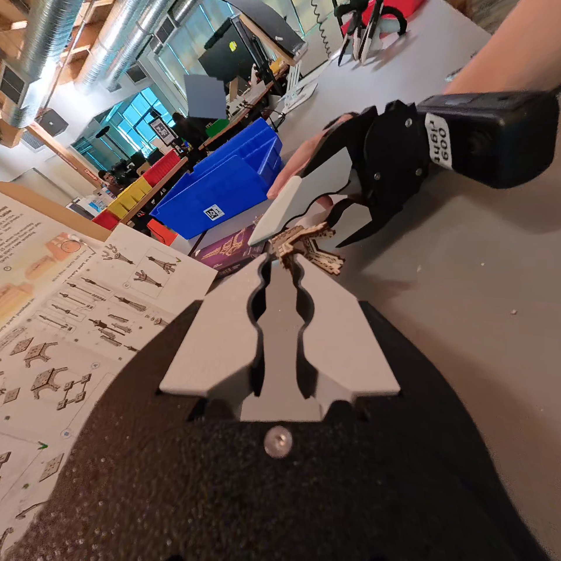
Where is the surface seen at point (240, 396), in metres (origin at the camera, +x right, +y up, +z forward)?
(-0.012, -0.035, 0.071)

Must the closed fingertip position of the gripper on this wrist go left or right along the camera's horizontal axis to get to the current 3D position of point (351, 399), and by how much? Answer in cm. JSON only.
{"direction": "right", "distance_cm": 1.9}

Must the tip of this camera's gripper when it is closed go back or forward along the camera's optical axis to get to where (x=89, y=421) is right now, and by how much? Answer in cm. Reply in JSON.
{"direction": "back", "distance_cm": 9.5}

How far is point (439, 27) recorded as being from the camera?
60.0 centimetres

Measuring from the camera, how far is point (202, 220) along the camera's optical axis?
554mm

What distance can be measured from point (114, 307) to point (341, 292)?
331 mm

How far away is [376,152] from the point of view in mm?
180

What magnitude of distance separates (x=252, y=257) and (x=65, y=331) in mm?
246

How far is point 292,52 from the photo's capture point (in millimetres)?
865

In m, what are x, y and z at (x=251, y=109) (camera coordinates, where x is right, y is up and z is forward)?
(-0.386, 2.267, 3.125)

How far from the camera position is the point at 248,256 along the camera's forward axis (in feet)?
1.108

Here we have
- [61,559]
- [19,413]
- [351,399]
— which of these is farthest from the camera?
[19,413]

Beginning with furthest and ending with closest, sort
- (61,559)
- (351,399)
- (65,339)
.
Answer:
(65,339)
(351,399)
(61,559)

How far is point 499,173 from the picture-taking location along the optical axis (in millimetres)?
130

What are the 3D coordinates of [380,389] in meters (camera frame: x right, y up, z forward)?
(0.027, -0.030, 0.064)

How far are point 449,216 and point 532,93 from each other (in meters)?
0.108

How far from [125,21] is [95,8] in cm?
53.5

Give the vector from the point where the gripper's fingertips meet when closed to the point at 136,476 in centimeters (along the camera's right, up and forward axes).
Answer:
(-2.8, -5.2, -10.8)

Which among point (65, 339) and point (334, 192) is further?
point (65, 339)

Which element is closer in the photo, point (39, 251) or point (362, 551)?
point (362, 551)

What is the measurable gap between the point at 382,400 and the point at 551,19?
0.330 metres

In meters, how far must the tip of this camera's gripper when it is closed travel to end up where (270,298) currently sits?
0.132

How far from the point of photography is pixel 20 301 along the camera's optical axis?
0.296 m

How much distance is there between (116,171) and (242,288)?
2.641 meters

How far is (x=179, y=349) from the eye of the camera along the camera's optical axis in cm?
7.5

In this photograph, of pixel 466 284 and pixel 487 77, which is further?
pixel 487 77

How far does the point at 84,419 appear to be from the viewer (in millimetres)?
260
